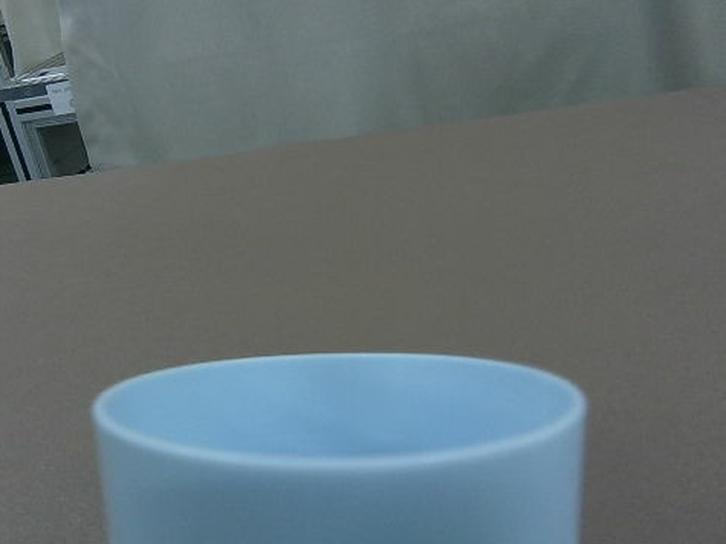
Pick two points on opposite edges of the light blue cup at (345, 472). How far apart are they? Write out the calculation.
True size ≈ 12.5 cm
Endpoints: (101, 472), (580, 472)
Size in the image = 580 - 101 = 479 px
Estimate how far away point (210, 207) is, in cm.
42.3
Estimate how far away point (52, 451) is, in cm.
24.6
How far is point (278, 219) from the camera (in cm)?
38.8
